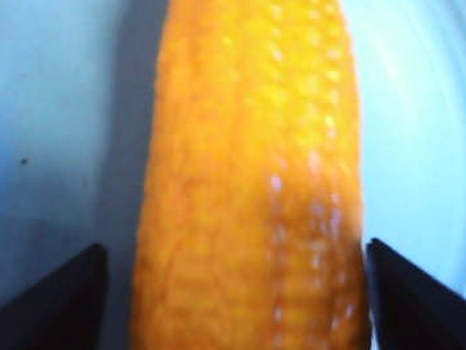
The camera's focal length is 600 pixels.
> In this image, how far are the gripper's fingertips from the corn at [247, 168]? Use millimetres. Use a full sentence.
From the end effector fingertips to the corn at [247, 168] it is 23 mm.
